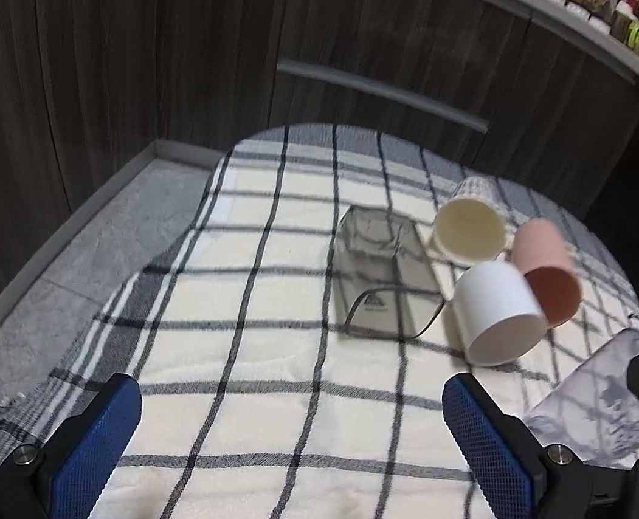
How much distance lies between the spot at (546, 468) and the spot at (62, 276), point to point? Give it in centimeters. Roughly 101.3 cm.
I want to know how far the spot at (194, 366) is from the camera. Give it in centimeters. Roughly 22.6 cm.
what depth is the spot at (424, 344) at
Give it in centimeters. Roughly 27.8 cm.
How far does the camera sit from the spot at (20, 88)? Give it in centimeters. Roughly 49.5 cm.
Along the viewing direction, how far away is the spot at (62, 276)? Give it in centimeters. Roughly 78.9 cm.
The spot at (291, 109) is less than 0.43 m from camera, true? No.
